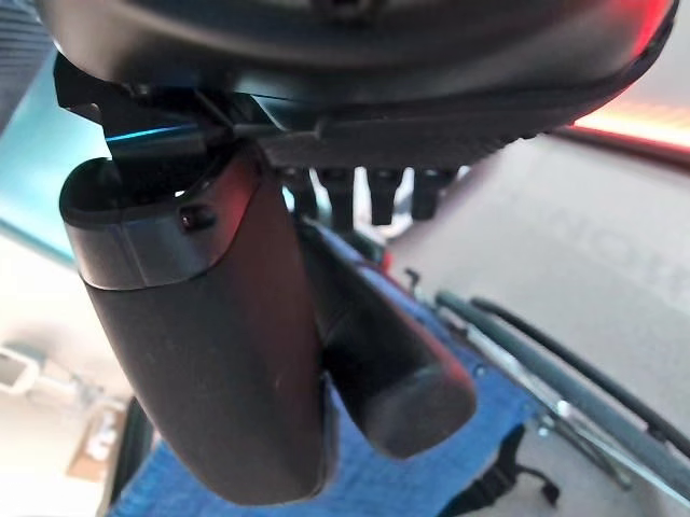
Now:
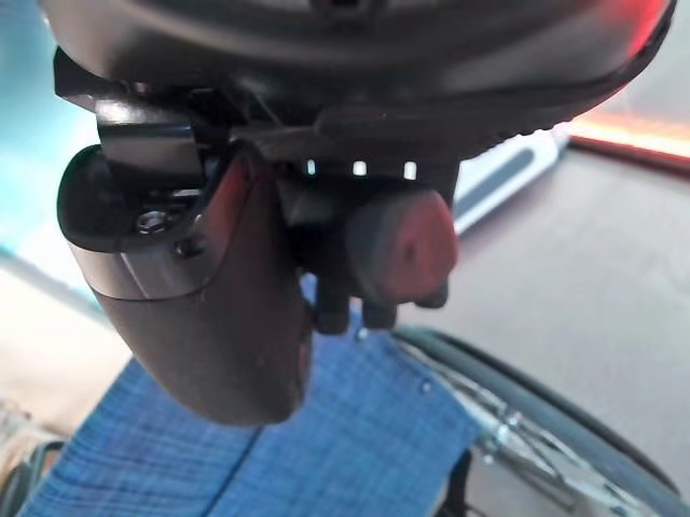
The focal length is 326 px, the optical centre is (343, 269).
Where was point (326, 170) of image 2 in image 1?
moved
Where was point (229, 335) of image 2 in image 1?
on the gripper
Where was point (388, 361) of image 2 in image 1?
hidden
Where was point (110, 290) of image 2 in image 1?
on the gripper
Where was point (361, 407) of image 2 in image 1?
hidden
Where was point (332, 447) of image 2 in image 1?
hidden
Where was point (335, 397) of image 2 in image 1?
hidden
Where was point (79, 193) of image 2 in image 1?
on the gripper
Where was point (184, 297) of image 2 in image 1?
on the gripper
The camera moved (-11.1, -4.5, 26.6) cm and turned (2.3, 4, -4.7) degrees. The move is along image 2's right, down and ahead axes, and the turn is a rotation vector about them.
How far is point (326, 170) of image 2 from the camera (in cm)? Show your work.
Same point in image 1: it moved, so can't triangulate
Estimated depth ≈ 8.7 cm
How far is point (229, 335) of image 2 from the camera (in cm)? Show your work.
Same point in image 1: it moves with the camera, so can't triangulate
Estimated depth ≈ 6.2 cm
